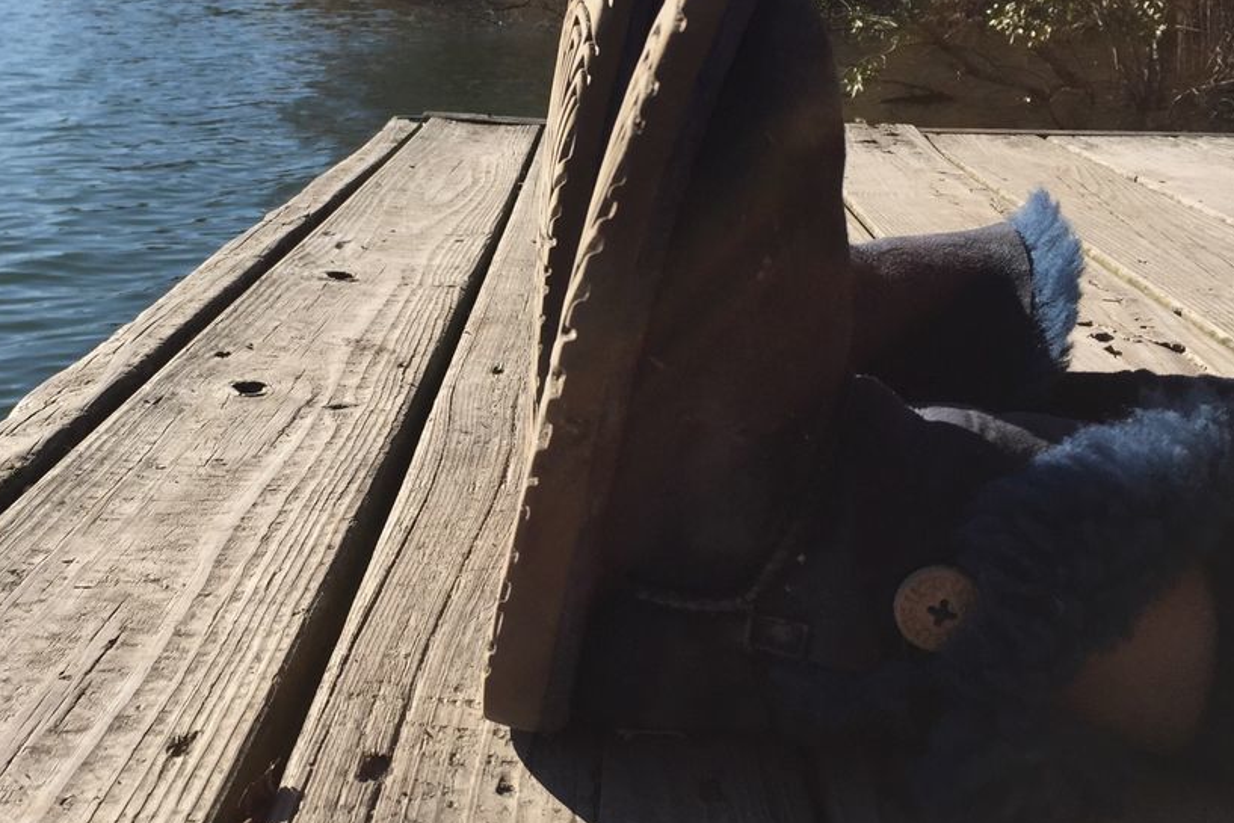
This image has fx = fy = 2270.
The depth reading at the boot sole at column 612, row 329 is 709 millimeters.
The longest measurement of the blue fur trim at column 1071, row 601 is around 152 millimeters.
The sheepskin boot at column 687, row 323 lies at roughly 722 millimeters from the camera.
